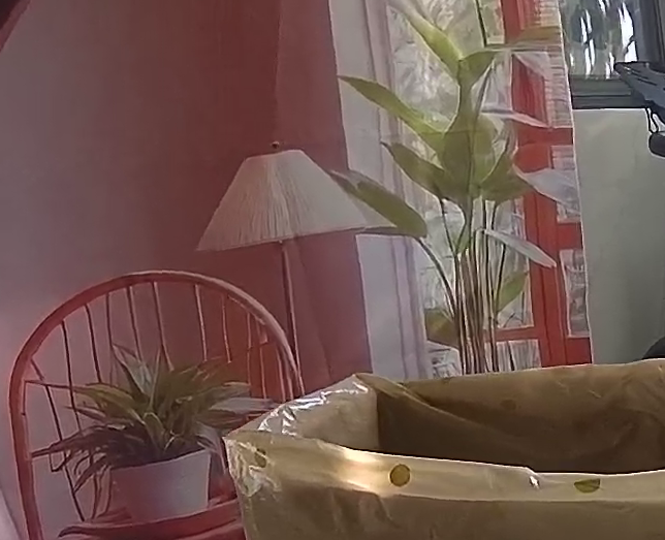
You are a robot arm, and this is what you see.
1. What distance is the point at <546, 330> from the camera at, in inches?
46.7 inches
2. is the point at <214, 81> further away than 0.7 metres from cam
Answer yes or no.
yes
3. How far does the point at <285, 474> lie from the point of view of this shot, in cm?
39.2 centimetres
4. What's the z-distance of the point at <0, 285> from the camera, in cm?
93.1 centimetres
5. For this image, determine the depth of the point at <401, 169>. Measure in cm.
109.8 centimetres
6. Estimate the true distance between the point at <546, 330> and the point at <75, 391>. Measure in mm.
713 millimetres
